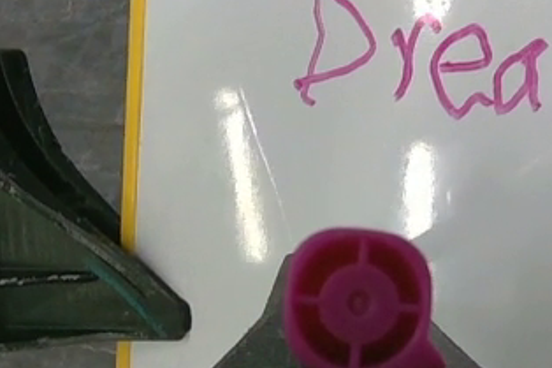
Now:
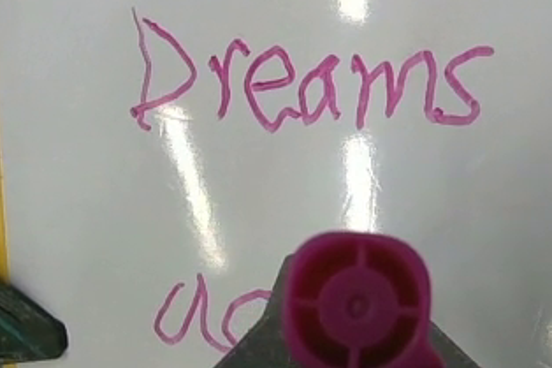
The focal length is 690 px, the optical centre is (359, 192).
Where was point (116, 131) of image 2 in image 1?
[273, 103]
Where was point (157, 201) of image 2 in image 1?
[312, 183]
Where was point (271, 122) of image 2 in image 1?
[457, 108]
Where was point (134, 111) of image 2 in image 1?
[298, 83]
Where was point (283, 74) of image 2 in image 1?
[479, 56]
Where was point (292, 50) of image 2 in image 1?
[493, 30]
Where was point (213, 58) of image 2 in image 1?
[397, 32]
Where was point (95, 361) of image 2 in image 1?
[220, 348]
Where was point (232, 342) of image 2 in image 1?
hidden
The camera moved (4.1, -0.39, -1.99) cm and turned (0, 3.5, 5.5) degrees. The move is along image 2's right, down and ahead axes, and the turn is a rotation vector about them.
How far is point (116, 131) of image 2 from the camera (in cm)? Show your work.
Same point in image 1: (273, 103)
Lens distortion: small
Corrected for the turn = (273, 103) rotated by (0, -3.5, -5.5) degrees = (222, 113)
Disparity in x = 222 − 116 = 106 px
Pixels from centre = 222 − 359 = -137 px
Depth = (focal length × move right − pixels from centre × move ahead) / disparity = (690 × 4.1 − (-137) × (-1.99)) / 106 = (2829 − 272.63) / 106 = 2556.37 / 106 = 24.1 cm
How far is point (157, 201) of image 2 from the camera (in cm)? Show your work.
Same point in image 1: (312, 183)
Lens distortion: small
Corrected for the turn = (312, 183) rotated by (0, -3.5, -5.5) degrees = (269, 190)
Disparity in x = 269 − 157 = 112 px
Pixels from centre = 269 − 359 = -90 px
Depth = (focal length × move right − pixels from centre × move ahead) / disparity = (690 × 4.1 − (-90) × (-1.99)) / 112 = (2829 − 179.1) / 112 = 2649.9 / 112 = 23.7 cm
